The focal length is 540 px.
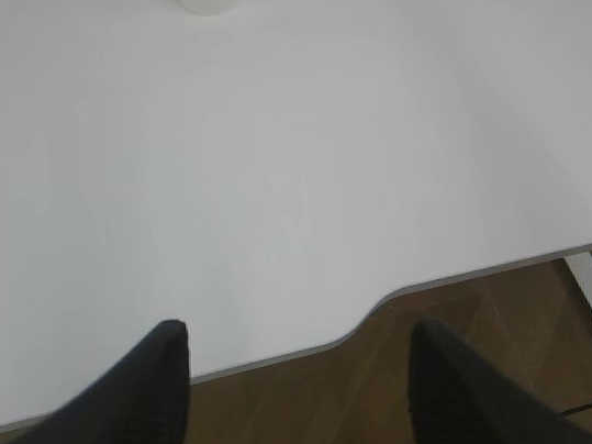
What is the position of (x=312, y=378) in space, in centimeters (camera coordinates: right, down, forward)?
(3.4, 32.0, 111.0)

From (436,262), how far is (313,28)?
24.3 centimetres

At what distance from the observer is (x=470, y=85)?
0.455 m

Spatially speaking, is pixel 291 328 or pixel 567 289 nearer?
pixel 291 328

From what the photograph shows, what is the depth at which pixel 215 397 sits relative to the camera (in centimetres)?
108.3

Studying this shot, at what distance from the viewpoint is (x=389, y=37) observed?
47.9cm

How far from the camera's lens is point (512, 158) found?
41.8 cm

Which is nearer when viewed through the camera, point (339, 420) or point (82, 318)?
point (82, 318)

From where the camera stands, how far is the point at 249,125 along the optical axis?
1.390ft

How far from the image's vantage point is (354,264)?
366 millimetres

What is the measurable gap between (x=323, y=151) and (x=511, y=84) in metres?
0.176

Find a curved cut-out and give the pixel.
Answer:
[372, 308]

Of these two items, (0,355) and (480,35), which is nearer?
(0,355)

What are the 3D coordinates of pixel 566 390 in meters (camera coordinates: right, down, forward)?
(0.553, 0.345, 1.126)

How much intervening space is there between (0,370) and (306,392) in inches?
33.04

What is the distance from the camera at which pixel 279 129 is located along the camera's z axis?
422 mm

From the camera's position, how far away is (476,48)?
0.477 m

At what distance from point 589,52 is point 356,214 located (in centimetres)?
27.5
